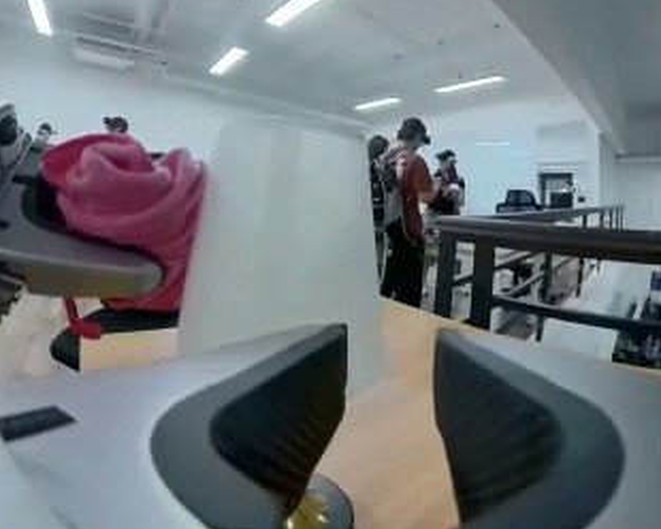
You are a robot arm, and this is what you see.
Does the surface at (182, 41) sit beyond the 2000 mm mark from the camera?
Yes.

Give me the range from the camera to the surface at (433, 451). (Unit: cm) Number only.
42.1

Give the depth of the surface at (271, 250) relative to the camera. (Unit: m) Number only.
0.189

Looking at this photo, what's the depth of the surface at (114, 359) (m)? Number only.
0.589

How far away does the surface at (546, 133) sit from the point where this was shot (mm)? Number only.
4061

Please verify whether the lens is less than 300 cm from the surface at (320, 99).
No.

